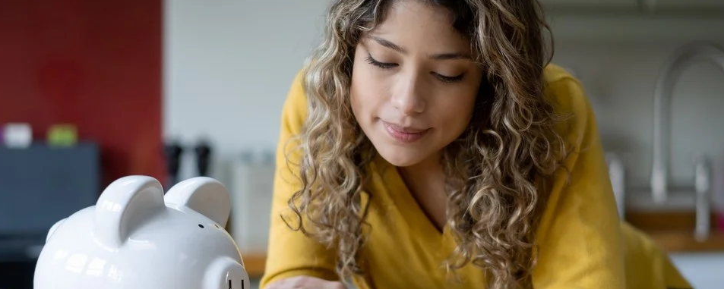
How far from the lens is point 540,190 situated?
111 centimetres

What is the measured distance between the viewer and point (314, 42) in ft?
4.06

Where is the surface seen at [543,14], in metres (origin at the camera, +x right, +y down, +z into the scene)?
(0.25, -0.18, 1.14)

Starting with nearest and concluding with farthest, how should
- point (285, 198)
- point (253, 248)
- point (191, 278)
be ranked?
1. point (191, 278)
2. point (285, 198)
3. point (253, 248)

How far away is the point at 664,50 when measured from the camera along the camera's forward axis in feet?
9.40

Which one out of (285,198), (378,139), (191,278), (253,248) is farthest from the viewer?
(253,248)

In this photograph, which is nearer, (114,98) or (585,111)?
(585,111)

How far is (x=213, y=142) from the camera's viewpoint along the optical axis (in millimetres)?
2795

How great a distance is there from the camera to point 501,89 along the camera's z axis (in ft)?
3.39

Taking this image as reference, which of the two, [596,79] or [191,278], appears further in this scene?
[596,79]

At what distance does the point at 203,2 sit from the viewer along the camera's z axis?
2781mm

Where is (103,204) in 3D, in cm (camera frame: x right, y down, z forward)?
(-23, 5, 73)

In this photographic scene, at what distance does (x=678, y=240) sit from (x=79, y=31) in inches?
79.9

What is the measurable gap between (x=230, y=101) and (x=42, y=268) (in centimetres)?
207

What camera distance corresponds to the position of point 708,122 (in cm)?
288

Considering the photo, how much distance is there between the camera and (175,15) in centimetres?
279

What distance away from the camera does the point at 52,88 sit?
283 centimetres

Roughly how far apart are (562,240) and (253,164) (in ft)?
5.25

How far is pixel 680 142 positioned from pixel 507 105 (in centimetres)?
206

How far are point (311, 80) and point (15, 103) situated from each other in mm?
2028

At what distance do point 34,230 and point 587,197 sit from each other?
6.64 ft

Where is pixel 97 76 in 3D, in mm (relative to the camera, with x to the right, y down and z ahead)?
(-895, -231, 2850)
